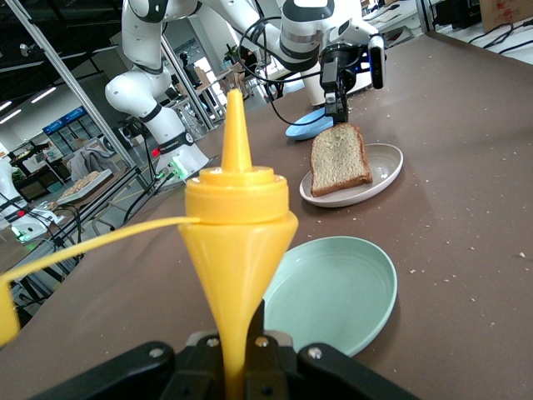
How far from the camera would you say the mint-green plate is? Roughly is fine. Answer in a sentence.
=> The mint-green plate lies at roughly 398 millimetres from the camera.
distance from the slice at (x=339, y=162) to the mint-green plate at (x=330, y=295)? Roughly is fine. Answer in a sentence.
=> distance from the slice at (x=339, y=162) to the mint-green plate at (x=330, y=295) is roughly 285 millimetres
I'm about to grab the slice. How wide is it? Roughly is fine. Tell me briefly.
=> Edge to edge, the slice spans 105 millimetres.
